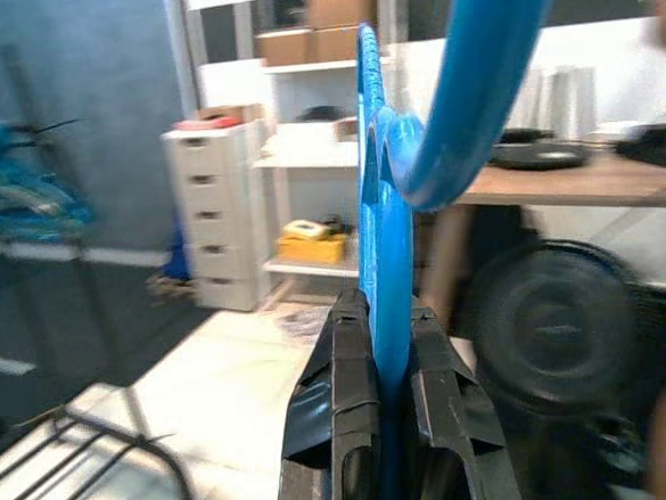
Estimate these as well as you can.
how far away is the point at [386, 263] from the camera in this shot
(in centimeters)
6.8
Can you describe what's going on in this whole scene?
A black gripper is close to a shiny, curving blue object in the foreground. Behind it is a cluttered room with a white drawer unit, shelves holding boxes and a yellow container, and a wooden surface on the right. A large round black object sits below that surface, and a dark wire rack is at the lower left.
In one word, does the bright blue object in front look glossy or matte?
Glossy
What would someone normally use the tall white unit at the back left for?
Storing things in drawers
